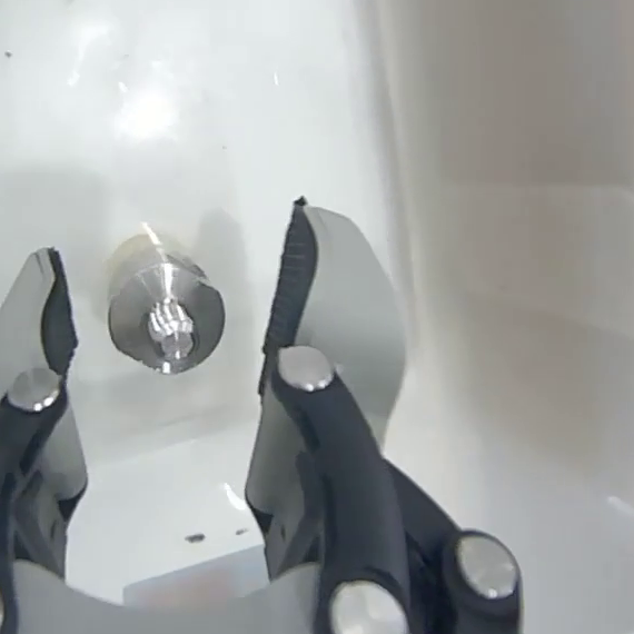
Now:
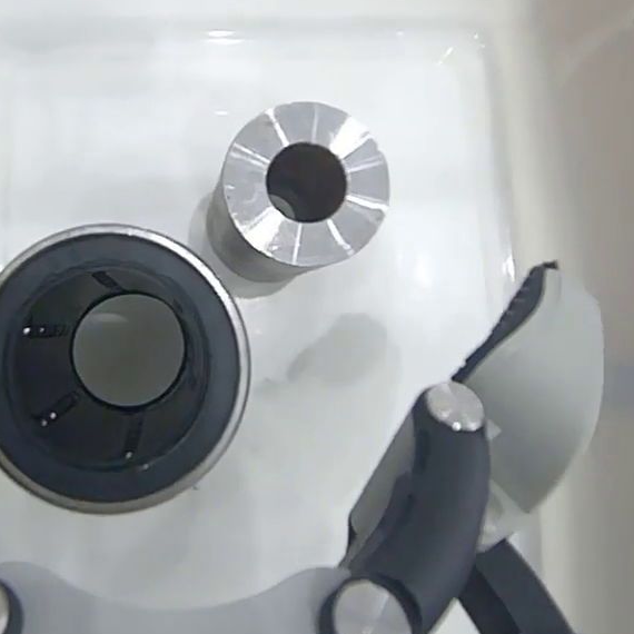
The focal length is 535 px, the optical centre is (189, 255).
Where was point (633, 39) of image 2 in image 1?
out of view
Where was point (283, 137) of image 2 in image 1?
out of view
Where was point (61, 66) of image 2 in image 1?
out of view
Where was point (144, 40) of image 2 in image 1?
out of view
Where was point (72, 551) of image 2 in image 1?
out of view
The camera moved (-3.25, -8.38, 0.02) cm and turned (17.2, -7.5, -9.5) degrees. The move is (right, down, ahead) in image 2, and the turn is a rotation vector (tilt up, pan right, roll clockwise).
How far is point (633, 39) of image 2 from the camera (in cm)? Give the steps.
Match in image 1: out of view, so can't triangulate
Estimated depth ≈ 12.3 cm
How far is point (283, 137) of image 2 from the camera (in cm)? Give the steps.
Match in image 1: out of view, so can't triangulate
Estimated depth ≈ 12.2 cm
